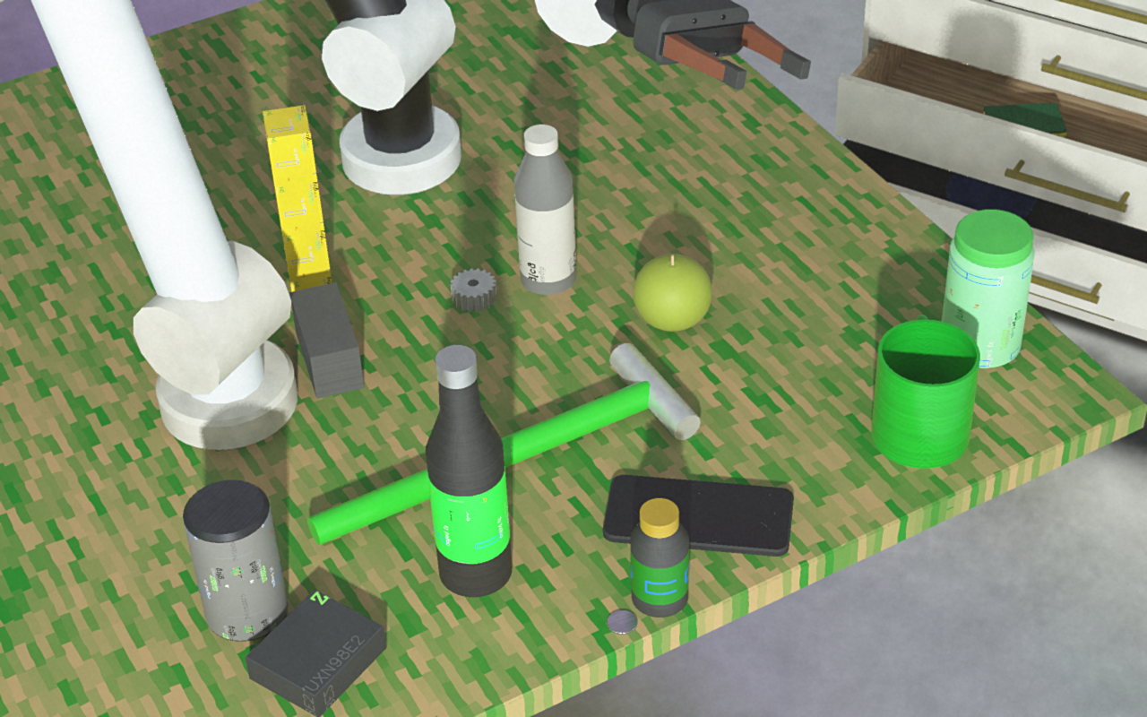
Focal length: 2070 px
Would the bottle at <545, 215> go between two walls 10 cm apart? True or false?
true
